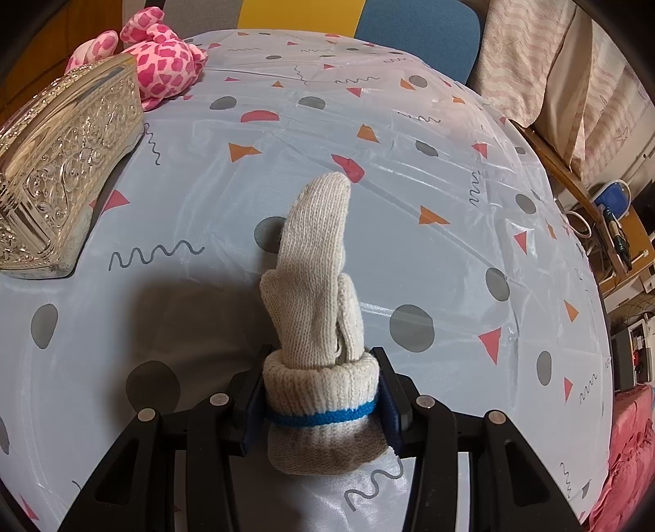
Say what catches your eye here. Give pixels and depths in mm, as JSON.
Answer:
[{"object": "knit glove", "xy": [319, 311], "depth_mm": 86}]

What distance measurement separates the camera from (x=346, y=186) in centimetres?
9.5

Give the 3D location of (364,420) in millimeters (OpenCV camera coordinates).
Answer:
(16, 49, 82)

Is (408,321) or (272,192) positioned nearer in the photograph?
(408,321)

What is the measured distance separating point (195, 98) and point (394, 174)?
0.248 metres

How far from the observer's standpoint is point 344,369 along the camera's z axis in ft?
0.269

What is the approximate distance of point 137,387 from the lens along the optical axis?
9.4cm

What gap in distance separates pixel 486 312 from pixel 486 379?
5.0cm

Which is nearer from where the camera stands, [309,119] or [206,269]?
[206,269]

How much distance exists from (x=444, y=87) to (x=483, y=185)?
0.724 feet

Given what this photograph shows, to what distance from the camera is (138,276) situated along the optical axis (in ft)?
0.393

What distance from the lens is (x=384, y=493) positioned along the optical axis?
0.094 meters

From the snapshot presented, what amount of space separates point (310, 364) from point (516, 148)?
62.5 cm

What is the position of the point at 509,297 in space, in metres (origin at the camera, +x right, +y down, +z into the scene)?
(0.158, 0.010, 0.170)

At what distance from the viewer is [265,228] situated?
15.1 cm

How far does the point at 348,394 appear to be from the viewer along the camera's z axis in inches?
3.16

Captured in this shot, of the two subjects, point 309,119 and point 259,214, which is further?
point 309,119

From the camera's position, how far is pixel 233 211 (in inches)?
5.99
